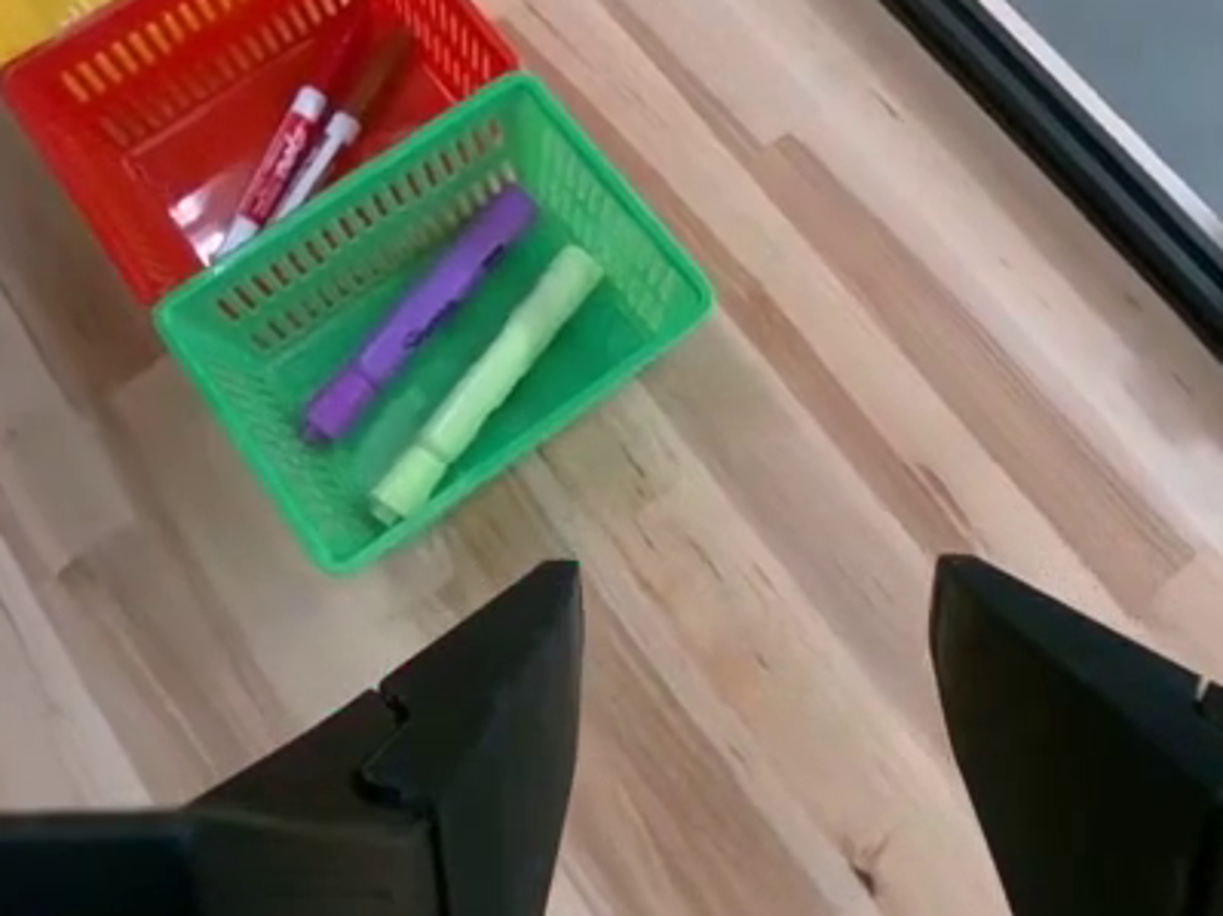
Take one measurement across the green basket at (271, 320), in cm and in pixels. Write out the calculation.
Physical size ≈ 15.1 cm
Edge pixels: (241, 449), (630, 186)
Apparent size = sqrt((630 - 241)^2 + (449 - 186)^2) = 470 px
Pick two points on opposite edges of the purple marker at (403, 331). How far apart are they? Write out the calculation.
Physical size ≈ 12.1 cm
Edge pixels: (308, 439), (526, 195)
Apparent size = sqrt((526 - 308)^2 + (439 - 195)^2) = 327 px
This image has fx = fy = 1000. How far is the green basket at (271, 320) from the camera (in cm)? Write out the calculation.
Distance = focal length * physical size / apparent size = 1000 * 15.1 / 470 = 32.1 cm
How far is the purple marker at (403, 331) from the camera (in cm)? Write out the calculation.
Distance = focal length * physical size / apparent size = 1000 * 12.1 / 327 = 37.0 cm
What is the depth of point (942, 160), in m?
0.402
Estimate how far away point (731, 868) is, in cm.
33.1
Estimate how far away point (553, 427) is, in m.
0.310
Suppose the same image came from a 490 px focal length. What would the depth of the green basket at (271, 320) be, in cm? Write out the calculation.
Distance = focal length * physical size / apparent size = 490 * 15.1 / 470 = 15.7 cm
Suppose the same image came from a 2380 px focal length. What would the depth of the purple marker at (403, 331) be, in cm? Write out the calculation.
Distance = focal length * physical size / apparent size = 2380 * 12.1 / 327 = 88.1 cm
